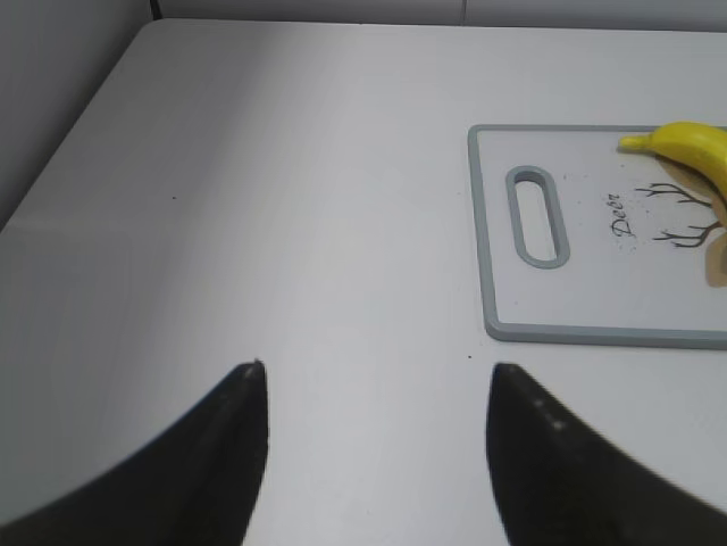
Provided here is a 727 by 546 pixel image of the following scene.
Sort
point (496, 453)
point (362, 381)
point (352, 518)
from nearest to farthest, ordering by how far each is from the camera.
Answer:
point (496, 453), point (352, 518), point (362, 381)

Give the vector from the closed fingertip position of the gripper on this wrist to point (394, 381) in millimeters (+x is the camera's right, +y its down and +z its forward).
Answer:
(16, 50, 247)

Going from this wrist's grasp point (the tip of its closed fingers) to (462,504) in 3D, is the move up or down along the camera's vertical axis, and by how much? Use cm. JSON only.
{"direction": "down", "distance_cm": 10.8}

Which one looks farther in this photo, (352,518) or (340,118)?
(340,118)

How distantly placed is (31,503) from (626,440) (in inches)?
13.88

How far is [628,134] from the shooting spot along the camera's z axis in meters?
0.512

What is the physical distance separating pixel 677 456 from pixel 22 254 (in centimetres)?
48.7

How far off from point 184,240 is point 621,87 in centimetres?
44.8

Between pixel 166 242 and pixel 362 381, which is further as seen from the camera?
pixel 166 242

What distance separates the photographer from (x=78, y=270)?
0.435 metres

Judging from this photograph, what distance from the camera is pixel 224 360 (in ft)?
1.250

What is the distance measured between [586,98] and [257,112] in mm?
328

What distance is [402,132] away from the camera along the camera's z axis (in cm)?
53.2

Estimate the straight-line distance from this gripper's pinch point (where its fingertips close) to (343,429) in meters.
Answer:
0.240

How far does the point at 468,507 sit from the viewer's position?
0.317m

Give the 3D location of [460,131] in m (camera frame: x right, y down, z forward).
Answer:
(0.089, -0.119, 0.530)

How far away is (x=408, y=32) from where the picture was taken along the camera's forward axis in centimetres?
64.8

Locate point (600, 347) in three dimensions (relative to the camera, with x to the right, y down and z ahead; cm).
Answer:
(15.8, 6.2, 38.1)

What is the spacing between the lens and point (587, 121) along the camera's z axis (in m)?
0.533

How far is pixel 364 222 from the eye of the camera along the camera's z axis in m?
0.459

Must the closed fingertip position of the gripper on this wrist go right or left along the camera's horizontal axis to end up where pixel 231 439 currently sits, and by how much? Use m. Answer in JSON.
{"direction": "left", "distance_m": 0.025}

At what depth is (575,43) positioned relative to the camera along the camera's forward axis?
0.620 meters

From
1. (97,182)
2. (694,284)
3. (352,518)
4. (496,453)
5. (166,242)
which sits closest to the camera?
(496,453)

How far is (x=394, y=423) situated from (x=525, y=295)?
0.441 ft

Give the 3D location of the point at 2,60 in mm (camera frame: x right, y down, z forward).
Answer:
(-306, -164, 472)

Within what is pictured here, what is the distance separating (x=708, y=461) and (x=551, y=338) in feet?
0.366

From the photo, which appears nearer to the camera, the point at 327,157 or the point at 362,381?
the point at 362,381
